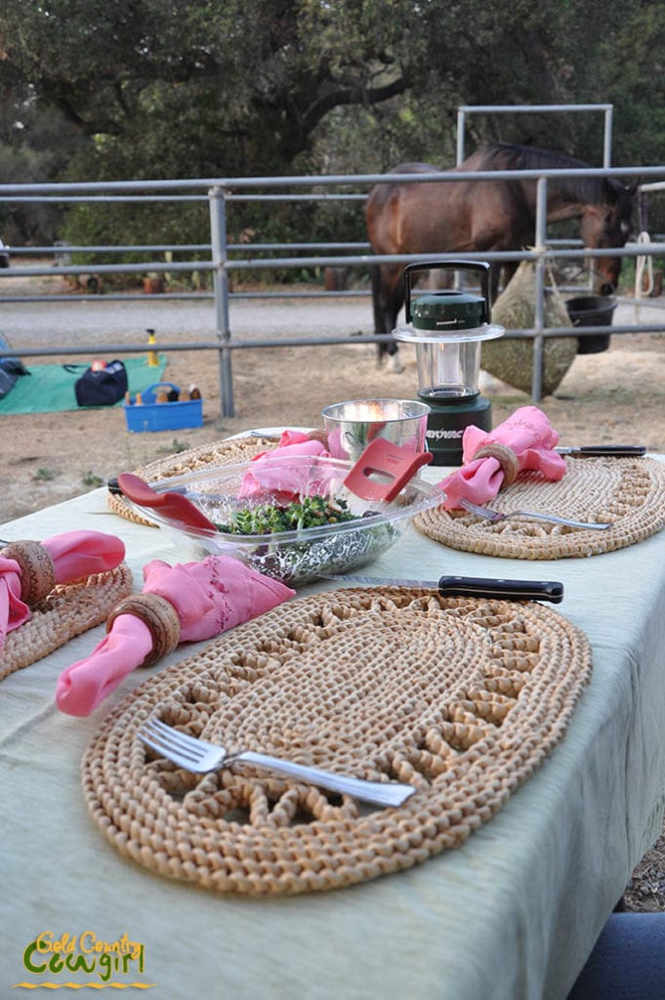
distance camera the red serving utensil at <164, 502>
~125.6 centimetres

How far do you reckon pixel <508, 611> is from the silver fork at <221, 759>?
~32.0 centimetres

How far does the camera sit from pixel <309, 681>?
~106.6 centimetres

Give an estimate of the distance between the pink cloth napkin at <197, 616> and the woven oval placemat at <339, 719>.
~18.7 centimetres

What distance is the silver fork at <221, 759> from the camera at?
~96.1 centimetres

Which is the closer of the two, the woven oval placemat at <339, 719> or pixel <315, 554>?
The woven oval placemat at <339, 719>

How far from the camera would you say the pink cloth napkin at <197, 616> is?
~114.9 centimetres

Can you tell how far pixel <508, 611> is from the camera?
~118.1 centimetres

